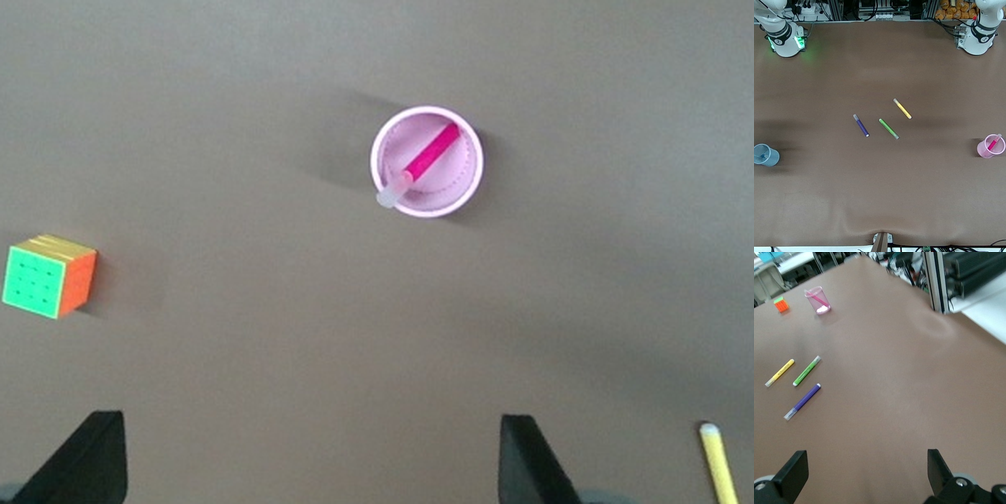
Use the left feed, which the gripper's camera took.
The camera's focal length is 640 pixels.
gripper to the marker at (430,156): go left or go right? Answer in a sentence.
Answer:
To center on the marker at (430,156), the arm must translate right.
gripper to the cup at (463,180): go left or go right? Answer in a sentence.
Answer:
To center on the cup at (463,180), the arm must translate right.
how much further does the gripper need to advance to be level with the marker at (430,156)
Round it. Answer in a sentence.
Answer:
The gripper's remaining advance to be level with the marker at (430,156) is 0.40 m.
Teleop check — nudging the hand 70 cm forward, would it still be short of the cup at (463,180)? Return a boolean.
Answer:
False
